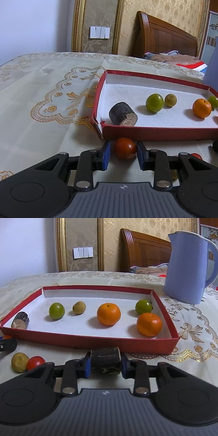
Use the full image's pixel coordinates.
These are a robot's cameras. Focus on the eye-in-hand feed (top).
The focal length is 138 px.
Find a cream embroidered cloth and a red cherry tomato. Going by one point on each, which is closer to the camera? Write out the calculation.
Cream embroidered cloth: at (33, 85), depth ≈ 28.1 cm
Red cherry tomato: at (125, 147), depth ≈ 14.1 cm
Comparison: 14.1 < 28.1
Answer: red cherry tomato
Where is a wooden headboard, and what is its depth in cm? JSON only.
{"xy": [161, 35], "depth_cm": 129.7}
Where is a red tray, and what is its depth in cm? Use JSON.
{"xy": [170, 131], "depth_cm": 17.3}
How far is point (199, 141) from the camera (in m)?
0.201
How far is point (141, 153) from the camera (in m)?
0.113
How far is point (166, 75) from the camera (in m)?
0.462
